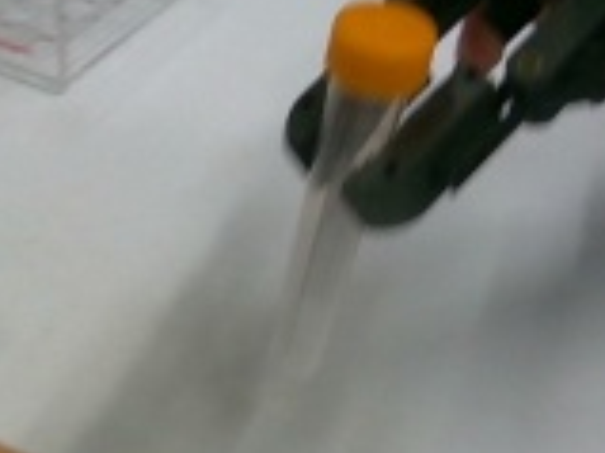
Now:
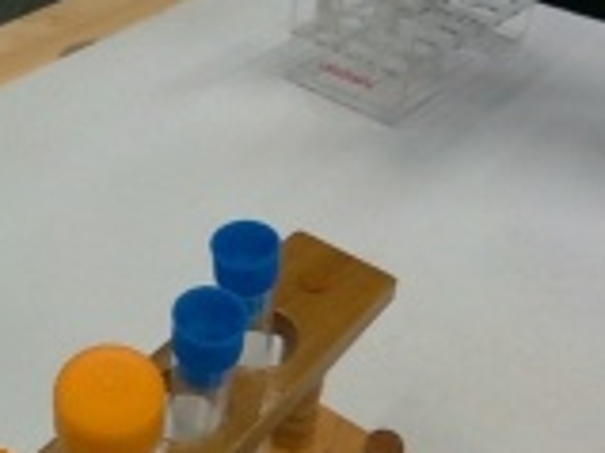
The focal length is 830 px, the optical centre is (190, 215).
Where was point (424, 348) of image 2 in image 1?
[83, 335]
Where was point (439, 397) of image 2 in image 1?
[96, 387]
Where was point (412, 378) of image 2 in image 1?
[70, 371]
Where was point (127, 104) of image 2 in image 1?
out of view
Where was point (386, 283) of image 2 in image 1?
out of view
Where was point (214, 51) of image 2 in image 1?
out of view
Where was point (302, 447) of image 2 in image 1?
out of view
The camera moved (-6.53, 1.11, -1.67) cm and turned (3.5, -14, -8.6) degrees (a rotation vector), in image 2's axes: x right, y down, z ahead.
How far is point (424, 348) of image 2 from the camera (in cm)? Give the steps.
Same point in image 1: (83, 335)
Lens distortion: small
Corrected for the turn = (83, 335) rotated by (-3.5, 14, 8.6) degrees = (265, 384)
Shift in x = 265 - 424 = -159 px
Pixels from centre = 265 - 190 = 75 px
Depth = (focal length × move right - pixels from centre × move ahead) / shift = (830 × (-6.53) - 75 × (-1.67)) / (-159) = (-5419.9 - (-125.25)) / (-159) = -5294.65 / (-159) = 33.3 cm
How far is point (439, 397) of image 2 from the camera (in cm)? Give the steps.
Same point in image 1: (96, 387)
Lens distortion: small
Corrected for the turn = (96, 387) rotated by (-3.5, 14, 8.6) degrees = (270, 439)
Shift in x = 270 - 439 = -169 px
Pixels from centre = 270 - 190 = 80 px
Depth = (focal length × move right - pixels from centre × move ahead) / shift = (830 × (-6.53) - 80 × (-1.67)) / (-169) = (-5419.9 - (-133.6)) / (-169) = -5286.3 / (-169) = 31.3 cm
